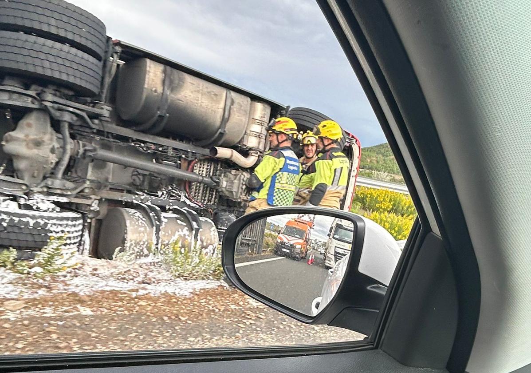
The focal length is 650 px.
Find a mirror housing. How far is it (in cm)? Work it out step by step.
Pixel: (352, 286)
Edges: (226, 230), (381, 305)
Size in pixels = √((381 − 226)² + (305 − 230)²) = 172 px
True size ≈ 22.0 cm
Distance from the camera = focal length × true size ÷ size in pixels = 650 × 22.0 ÷ 172 = 83.1 cm
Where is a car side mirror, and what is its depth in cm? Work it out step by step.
Pixel: (309, 268)
Edges: (223, 244), (389, 281)
Size in pixels = √((389 − 223)² + (281 − 244)²) = 170 px
True size ≈ 23.5 cm
Distance from the camera = focal length × true size ÷ size in pixels = 650 × 23.5 ÷ 170 = 89.9 cm
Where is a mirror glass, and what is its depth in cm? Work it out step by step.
Pixel: (295, 258)
Edges: (234, 260), (348, 257)
Size in pixels = √((348 − 234)² + (260 − 257)²) = 114 px
True size ≈ 16.3 cm
Distance from the camera = focal length × true size ÷ size in pixels = 650 × 16.3 ÷ 114 = 92.9 cm
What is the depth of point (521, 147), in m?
0.644
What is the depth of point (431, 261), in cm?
77.1
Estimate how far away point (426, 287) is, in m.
0.778
